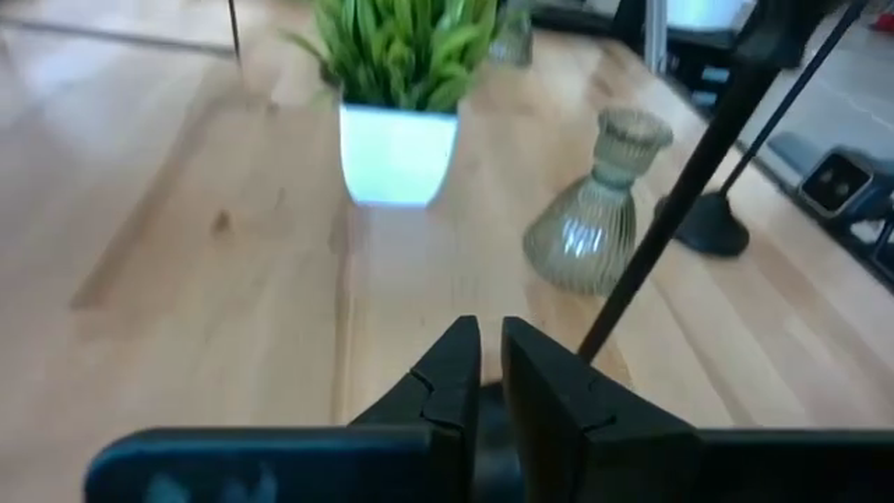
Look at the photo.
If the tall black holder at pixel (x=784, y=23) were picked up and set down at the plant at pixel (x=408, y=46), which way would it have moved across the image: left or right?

left

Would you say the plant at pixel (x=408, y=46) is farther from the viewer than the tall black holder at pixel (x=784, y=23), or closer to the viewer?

farther

